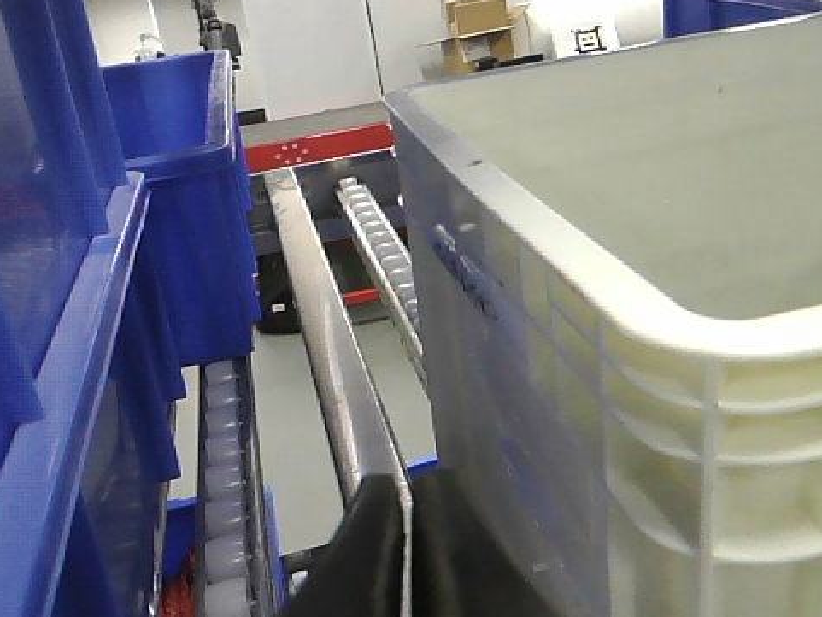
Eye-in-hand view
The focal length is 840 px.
(1) sideways offset the lanes seen at (223, 508) vs gripper
Round it. Tell me briefly.
Solution: Around 10 centimeters to the left.
(2) Would the lanes seen at (223, 508) remain out ahead of the end effector after it moves 80 centimeters forward? Reply YES or NO.
Solution: NO
